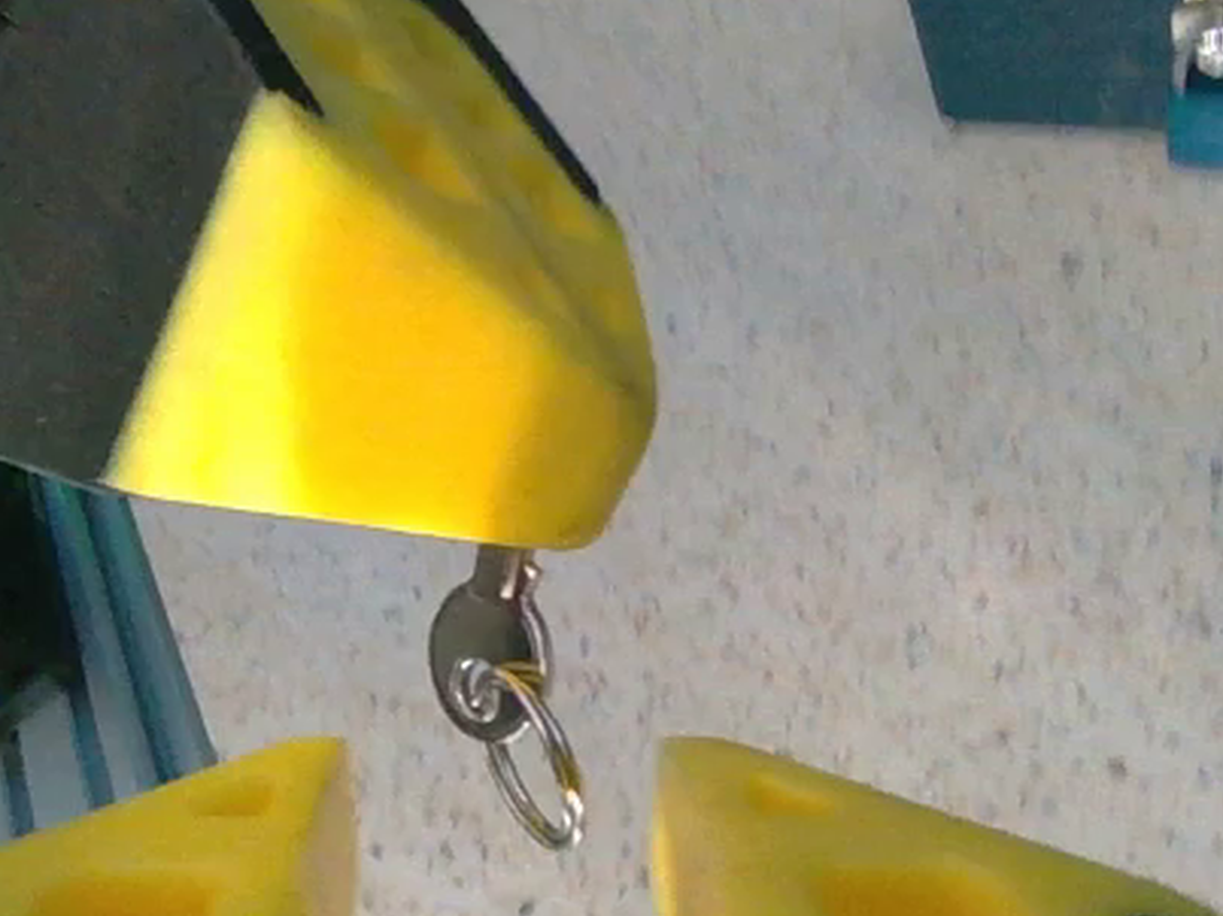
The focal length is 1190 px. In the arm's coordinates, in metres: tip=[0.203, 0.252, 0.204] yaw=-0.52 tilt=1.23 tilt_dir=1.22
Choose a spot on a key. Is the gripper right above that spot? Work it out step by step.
Key: pixel (490, 626)
Going straight down, the gripper lands: below the picture
Error right in the picture ≈ -0.002 m
Error up in the picture ≈ 0.015 m
Picture right, in the arm's axes = (cos(yaw), sin(yaw)) = (cos(-0.52), sin(-0.52)) = (0.868, -0.497)
Picture up, in the arm's axes = (-sin(yaw), cos(yaw)) = (0.497, 0.868)
Move = error right × picture right + error up × picture up = -0.002 × (0.868, -0.497) + 0.015 × (0.497, 0.868) = (0.006, 0.014) m
New position = tip + move = (0.203, 0.252) + (0.006, 0.014) = (0.209, 0.266) m
Distance to move = √(0.006² + 0.014²) = 0.015 m
Lined up (within 0.02 m)? 0.015 < 0.02, so yes
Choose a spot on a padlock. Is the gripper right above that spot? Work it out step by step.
Padlock: pixel (1218, 116)
Going straight down, the gripper lands: below the picture
Error right in the picture ≈ 0.126 m
Error up in the picture ≈ 0.210 m
Picture right, in the arm's axes = (cos(yaw), sin(yaw)) = (cos(-0.52), sin(-0.52)) = (0.868, -0.497)
Picture up, in the arm's axes = (-sin(yaw), cos(yaw)) = (0.497, 0.868)
Move = error right × picture right + error up × picture up = 0.126 × (0.868, -0.497) + 0.210 × (0.497, 0.868) = (0.214, 0.120) m
New position = tip + move = (0.203, 0.252) + (0.214, 0.120) = (0.417, 0.372) m
Distance to move = √(0.214² + 0.120²) = 0.245 m
Lined up (within 0.02 m)? 0.245 ≥ 0.02, so no
